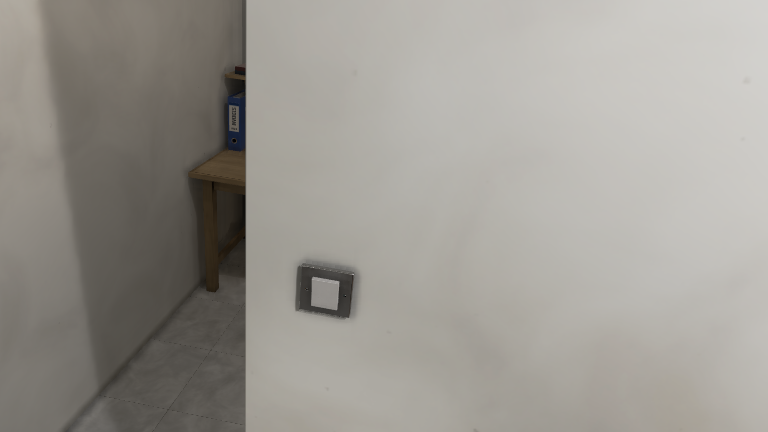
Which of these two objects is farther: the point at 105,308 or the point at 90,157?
the point at 105,308

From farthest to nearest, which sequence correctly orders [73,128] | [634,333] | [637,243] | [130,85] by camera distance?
[130,85] → [73,128] → [634,333] → [637,243]

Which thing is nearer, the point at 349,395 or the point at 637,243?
the point at 637,243

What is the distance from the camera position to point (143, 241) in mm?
2352

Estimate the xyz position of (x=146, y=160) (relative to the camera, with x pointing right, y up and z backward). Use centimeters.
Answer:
(-106.6, 24.9, -226.8)

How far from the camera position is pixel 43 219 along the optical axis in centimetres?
171.7

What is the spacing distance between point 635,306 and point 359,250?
1.391 feet

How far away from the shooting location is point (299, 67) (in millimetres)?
689

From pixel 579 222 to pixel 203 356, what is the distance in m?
2.230

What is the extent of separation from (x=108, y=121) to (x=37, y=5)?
501 millimetres

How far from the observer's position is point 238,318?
2.792m

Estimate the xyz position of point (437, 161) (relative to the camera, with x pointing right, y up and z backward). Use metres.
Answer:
(0.075, 0.077, -0.713)

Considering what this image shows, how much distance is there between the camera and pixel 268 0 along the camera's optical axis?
660mm

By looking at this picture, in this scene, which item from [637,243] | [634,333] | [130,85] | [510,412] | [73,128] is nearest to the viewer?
[637,243]

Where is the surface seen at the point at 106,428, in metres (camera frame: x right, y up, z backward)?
(-1.126, -0.862, -2.051)

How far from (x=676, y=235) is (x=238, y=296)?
8.663 ft

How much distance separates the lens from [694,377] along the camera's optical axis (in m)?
0.791

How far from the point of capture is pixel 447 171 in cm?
71.7

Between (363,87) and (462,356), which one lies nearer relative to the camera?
(363,87)

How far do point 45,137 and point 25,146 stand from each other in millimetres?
86

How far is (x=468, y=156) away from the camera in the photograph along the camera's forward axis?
0.704 meters

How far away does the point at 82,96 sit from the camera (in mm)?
1805

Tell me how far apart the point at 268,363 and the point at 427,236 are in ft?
1.270
